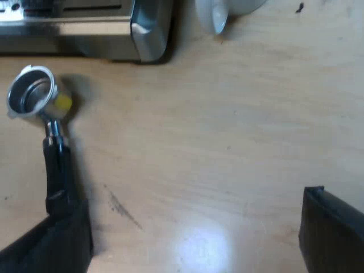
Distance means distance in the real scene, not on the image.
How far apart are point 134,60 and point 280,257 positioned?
0.250 m

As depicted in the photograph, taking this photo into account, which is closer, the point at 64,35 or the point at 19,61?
the point at 64,35

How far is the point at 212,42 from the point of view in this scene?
369 millimetres

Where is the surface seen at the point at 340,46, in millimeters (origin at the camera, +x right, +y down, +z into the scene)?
(147, -91, 334)

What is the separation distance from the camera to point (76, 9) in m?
0.352

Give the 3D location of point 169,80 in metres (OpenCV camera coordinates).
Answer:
(-0.019, -0.065, 0.368)

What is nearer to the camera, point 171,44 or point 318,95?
point 318,95

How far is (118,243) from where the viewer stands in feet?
1.078

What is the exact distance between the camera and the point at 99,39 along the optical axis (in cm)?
35.0

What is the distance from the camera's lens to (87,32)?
34.7cm

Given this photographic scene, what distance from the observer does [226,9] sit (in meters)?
0.353

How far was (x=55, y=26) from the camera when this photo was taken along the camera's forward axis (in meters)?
0.357

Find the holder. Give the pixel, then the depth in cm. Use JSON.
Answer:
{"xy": [32, 91], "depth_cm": 37.9}

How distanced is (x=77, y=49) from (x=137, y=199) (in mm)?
176

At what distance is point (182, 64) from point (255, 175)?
14.1 centimetres

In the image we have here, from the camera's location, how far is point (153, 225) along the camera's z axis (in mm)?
326

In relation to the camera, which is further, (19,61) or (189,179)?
(19,61)

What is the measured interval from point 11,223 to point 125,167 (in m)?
0.133
